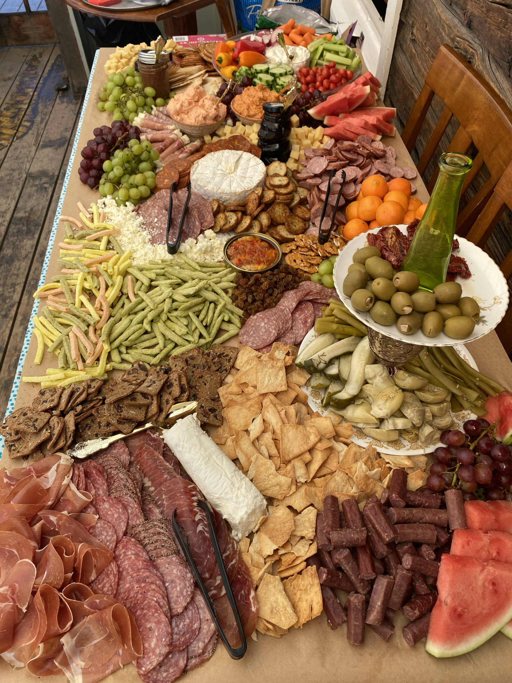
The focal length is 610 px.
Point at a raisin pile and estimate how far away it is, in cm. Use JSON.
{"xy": [264, 288], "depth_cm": 102.7}
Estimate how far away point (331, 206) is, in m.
1.16
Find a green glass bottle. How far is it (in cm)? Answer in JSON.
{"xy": [438, 223], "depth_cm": 70.8}
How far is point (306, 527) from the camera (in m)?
0.77
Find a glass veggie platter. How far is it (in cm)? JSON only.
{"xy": [369, 439], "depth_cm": 86.4}
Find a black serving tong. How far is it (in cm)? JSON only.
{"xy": [224, 581], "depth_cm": 70.3}
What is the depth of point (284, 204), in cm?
117.3
